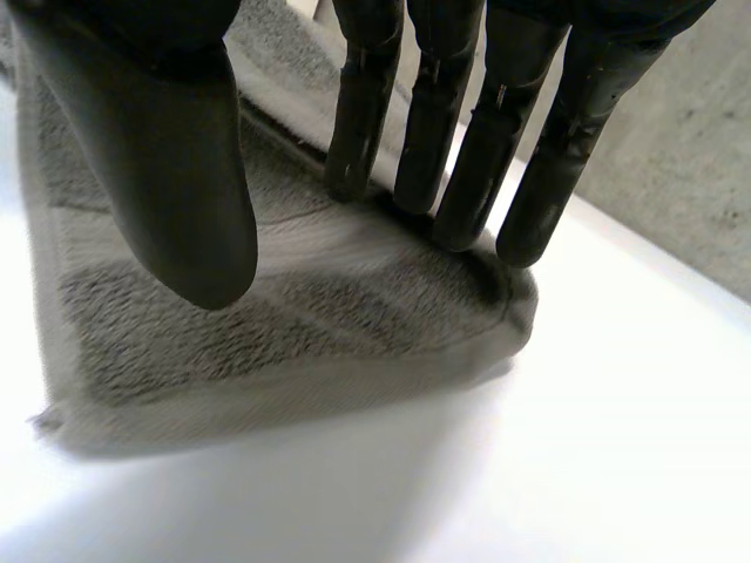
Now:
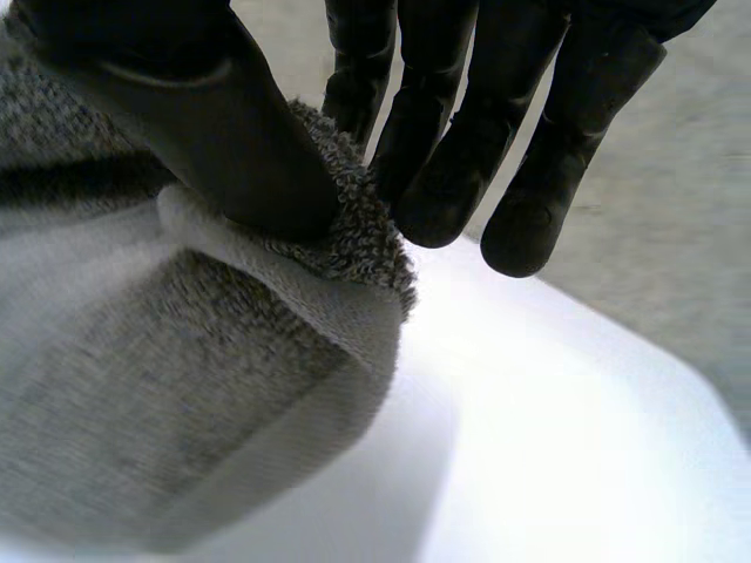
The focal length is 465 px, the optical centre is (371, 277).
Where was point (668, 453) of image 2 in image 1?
out of view
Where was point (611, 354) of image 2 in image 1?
out of view
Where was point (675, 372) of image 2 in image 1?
out of view
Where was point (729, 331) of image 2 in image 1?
out of view
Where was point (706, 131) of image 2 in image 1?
out of view
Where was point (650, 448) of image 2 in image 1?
out of view
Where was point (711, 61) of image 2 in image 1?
out of view
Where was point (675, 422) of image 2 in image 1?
out of view
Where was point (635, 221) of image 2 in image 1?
out of view
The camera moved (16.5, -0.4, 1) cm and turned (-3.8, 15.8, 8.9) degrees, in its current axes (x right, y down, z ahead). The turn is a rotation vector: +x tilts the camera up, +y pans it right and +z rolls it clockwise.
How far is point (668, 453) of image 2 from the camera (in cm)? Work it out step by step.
Same point in image 1: out of view, so can't triangulate
Estimated depth ~ 36.4 cm
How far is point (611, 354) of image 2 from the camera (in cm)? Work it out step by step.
Same point in image 1: out of view, so can't triangulate
Estimated depth ~ 49.2 cm
